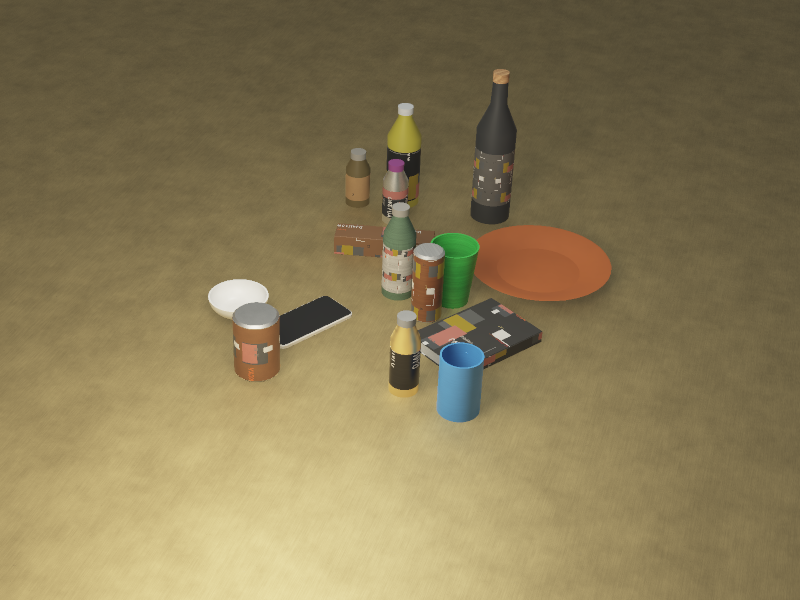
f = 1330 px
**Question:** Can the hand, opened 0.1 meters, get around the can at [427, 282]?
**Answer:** yes

